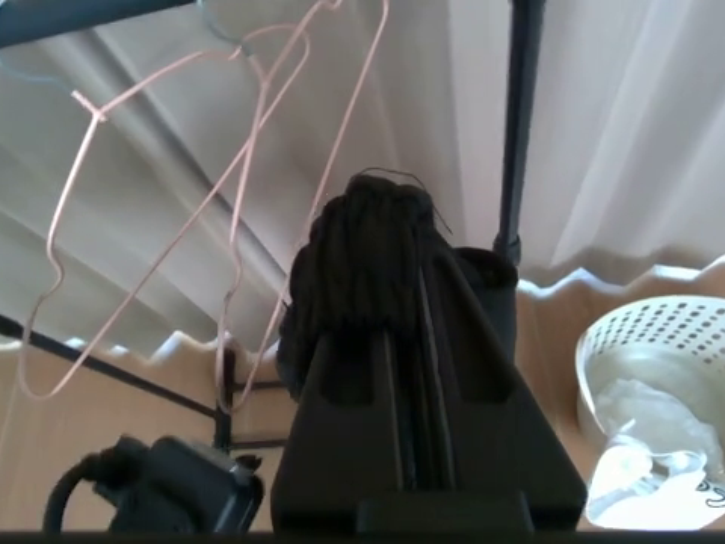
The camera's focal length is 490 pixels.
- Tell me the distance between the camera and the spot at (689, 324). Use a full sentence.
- The spot at (689, 324) has a depth from the camera of 1.073 m.
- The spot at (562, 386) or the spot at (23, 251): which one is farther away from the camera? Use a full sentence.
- Of the pair the spot at (562, 386) and the spot at (23, 251), the one farther out is the spot at (562, 386).
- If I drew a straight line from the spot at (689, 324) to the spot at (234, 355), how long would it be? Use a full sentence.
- The spot at (689, 324) and the spot at (234, 355) are 1.203 m apart.
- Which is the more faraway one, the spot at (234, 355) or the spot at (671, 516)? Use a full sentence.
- Of the spot at (234, 355) and the spot at (671, 516), the one sitting further away is the spot at (234, 355).
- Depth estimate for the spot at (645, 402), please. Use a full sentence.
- The image puts the spot at (645, 402) at a depth of 1.157 m.
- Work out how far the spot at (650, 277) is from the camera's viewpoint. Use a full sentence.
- In this image, the depth of the spot at (650, 277) is roughly 1.320 m.
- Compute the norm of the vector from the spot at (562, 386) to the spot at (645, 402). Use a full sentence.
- The segment joining the spot at (562, 386) and the spot at (645, 402) has a length of 0.188 m.
